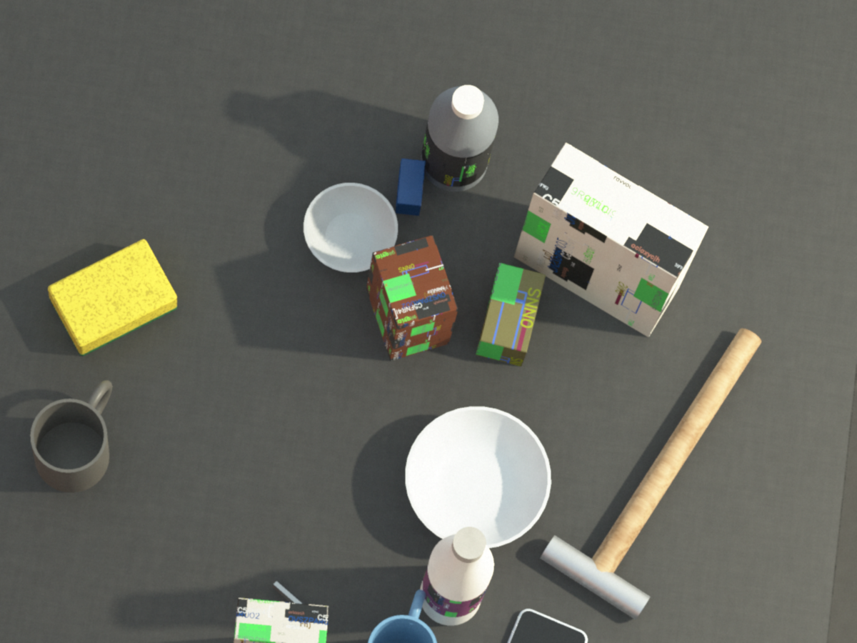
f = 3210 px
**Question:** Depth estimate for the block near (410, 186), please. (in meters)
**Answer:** 3.20

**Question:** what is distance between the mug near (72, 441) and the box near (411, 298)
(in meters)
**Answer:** 0.36

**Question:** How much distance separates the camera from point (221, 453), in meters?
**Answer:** 3.14

